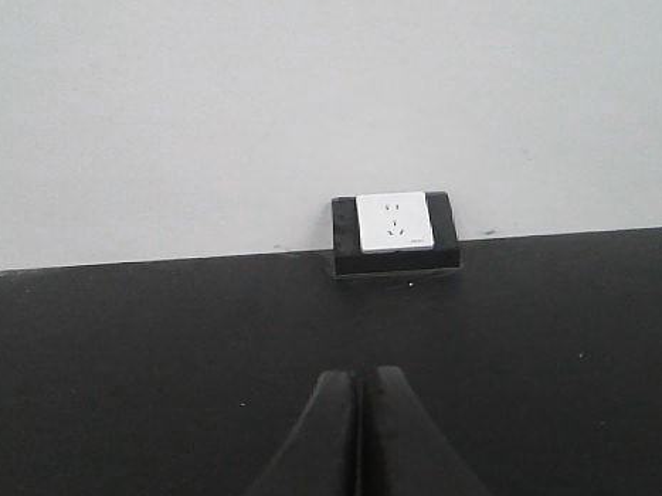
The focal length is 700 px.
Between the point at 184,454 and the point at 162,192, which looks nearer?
the point at 184,454

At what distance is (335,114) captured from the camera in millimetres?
830

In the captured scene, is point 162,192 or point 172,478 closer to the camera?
point 172,478

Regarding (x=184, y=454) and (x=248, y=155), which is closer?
(x=184, y=454)

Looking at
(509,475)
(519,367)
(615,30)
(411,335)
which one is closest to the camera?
(509,475)

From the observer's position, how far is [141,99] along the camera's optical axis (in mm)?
816

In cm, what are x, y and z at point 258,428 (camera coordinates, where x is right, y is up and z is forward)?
(-5.5, -13.8, 53.9)

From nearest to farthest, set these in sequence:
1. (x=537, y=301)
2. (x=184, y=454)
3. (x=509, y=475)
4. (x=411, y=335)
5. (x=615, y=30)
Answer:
(x=509, y=475) → (x=184, y=454) → (x=411, y=335) → (x=537, y=301) → (x=615, y=30)

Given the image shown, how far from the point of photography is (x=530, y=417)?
529 millimetres

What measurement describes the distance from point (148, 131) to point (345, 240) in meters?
0.27

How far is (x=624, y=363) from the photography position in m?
0.59

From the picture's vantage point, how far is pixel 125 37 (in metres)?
0.79

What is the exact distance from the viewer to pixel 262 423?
0.55 meters

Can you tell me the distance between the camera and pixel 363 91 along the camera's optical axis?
2.694ft

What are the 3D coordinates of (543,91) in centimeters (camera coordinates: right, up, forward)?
(25.5, 18.8, 82.7)

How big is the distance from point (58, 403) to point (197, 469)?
16.2 centimetres

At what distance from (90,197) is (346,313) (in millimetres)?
362

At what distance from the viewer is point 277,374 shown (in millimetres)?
610

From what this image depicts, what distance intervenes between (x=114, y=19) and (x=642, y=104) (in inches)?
24.56

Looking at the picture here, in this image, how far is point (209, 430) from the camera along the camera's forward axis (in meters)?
0.54

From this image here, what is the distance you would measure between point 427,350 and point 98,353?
1.008 ft

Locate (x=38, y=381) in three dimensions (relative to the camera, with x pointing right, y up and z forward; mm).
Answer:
(-254, -117, 627)

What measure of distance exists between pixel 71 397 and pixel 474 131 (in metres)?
0.53
